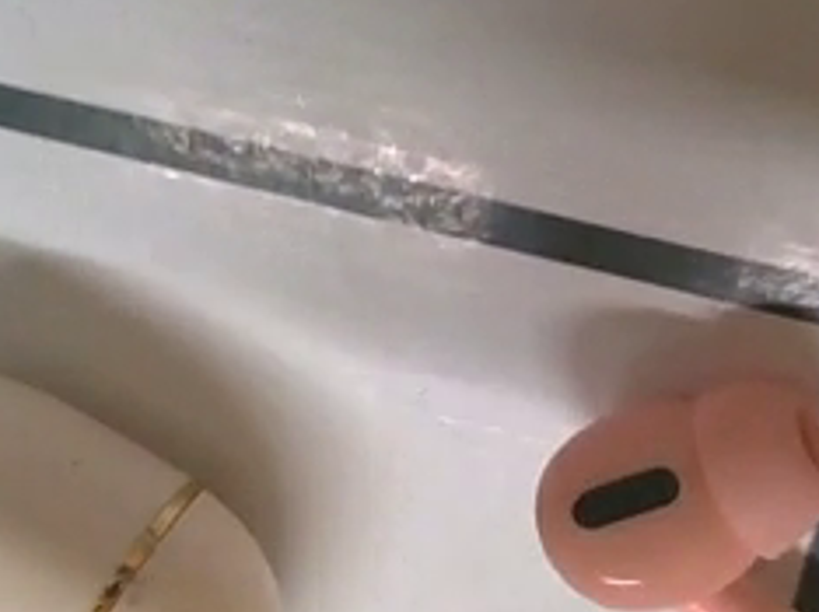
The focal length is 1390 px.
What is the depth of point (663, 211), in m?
0.102
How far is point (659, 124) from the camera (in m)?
0.098
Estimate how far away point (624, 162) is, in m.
0.100
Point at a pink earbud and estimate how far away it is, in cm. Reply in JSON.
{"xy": [663, 498], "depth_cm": 10.1}
